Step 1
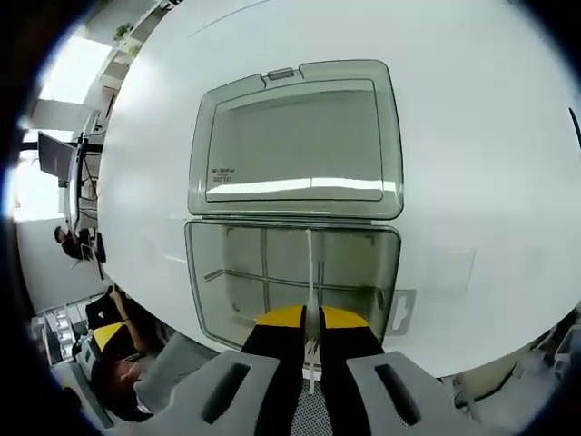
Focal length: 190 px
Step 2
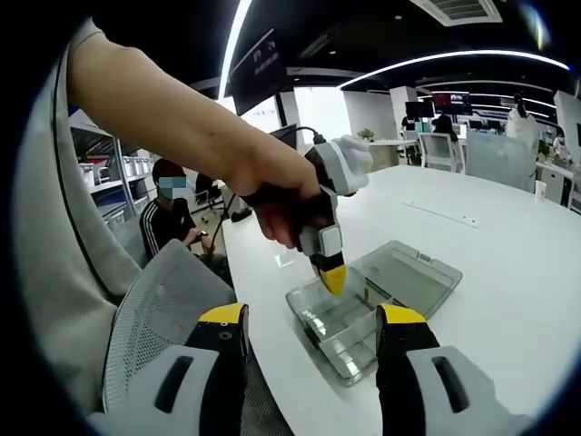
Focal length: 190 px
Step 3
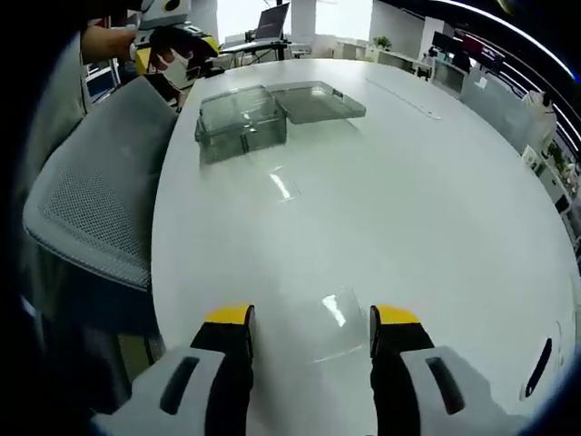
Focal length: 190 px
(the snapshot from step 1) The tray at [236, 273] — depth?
Somewhere near 18.3 centimeters.
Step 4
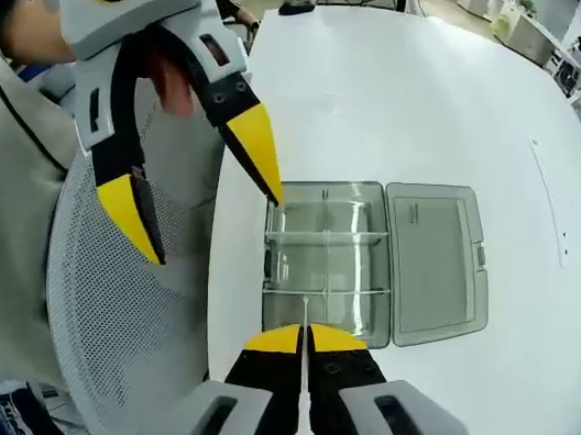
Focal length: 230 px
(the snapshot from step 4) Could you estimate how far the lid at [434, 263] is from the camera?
20.7 centimeters from the camera.
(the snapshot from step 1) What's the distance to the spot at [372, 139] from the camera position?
The spot at [372, 139] sits about 11.7 centimeters away.
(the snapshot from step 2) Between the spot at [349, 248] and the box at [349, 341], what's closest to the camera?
The closer one is the box at [349, 341].
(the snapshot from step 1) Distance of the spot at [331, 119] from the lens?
Looks like 12.9 centimeters.
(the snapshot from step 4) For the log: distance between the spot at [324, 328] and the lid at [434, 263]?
About 17.4 centimeters apart.
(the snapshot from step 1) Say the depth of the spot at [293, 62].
Roughly 15.0 centimeters.
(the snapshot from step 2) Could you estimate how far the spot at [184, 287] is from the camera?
The spot at [184, 287] sits about 25.8 centimeters away.
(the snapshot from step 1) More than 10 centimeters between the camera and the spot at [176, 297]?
yep
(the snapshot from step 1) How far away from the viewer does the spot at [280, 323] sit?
Maybe 8.3 centimeters.
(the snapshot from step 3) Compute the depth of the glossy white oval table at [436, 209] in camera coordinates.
Its depth is about 18.8 centimeters.
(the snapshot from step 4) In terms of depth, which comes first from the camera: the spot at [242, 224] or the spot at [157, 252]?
The spot at [157, 252] is nearer.
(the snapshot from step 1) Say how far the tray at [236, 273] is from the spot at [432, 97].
Roughly 26.1 centimeters.
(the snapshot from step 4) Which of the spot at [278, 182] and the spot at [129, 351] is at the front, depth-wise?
The spot at [278, 182] is the nearer one.
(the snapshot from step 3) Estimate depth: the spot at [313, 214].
18.1 centimeters.
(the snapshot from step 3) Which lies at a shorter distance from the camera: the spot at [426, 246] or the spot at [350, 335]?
The spot at [350, 335] is closest.
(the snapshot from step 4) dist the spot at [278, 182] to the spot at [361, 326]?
It's about 19.1 centimeters.
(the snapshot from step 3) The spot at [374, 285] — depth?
14.3 centimeters, roughly.
